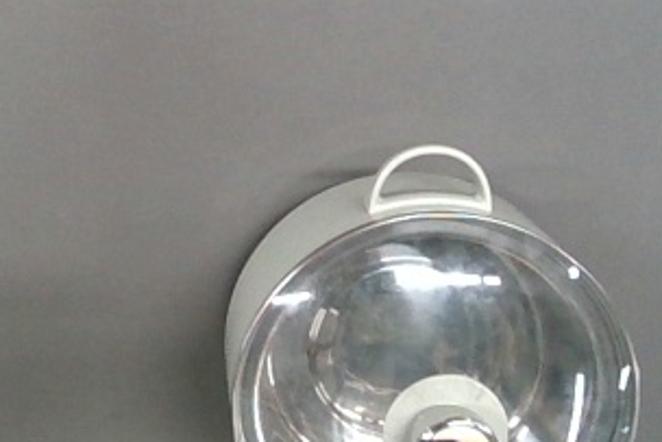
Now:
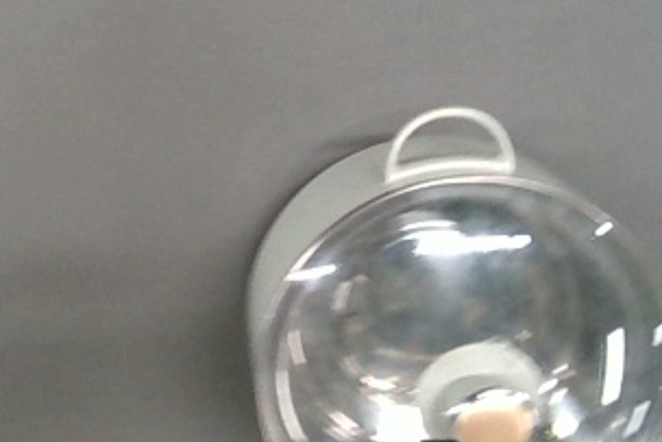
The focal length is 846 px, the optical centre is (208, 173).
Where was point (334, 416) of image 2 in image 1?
[304, 440]
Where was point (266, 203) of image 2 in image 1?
[250, 228]
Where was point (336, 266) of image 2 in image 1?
[314, 293]
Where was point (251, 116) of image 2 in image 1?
[241, 142]
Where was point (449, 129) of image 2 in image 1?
[431, 166]
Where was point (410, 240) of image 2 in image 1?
[387, 272]
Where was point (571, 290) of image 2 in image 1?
[540, 330]
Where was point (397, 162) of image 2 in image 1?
[380, 195]
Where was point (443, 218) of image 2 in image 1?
[420, 253]
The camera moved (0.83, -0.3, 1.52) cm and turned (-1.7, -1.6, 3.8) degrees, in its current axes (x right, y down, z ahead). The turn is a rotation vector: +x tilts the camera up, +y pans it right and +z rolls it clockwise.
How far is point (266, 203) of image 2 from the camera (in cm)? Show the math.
In image 1: (250, 228)
Lens distortion: small
With the camera's turn undone = (250, 228) rotated by (1.7, 1.6, -3.8) degrees = (276, 199)
Parallax in x = 276 - 266 = 10 px
Pixels from centre = 276 - 208 = 68 px
Depth = (focal length × move right - pixels from centre × move ahead) / parallax = (846 × 0.83 - 68 × 1.52) / 10 = (702.18 - 103.36) / 10 = 598.82 / 10 = 59.9 cm
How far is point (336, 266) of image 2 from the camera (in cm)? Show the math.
In image 1: (314, 293)
Lens distortion: small
With the camera's turn undone = (314, 293) rotated by (1.7, 1.6, -3.8) degrees = (345, 260)
Parallax in x = 345 - 336 = 9 px, too small to triangulate
Depth ≈ 52.1 cm
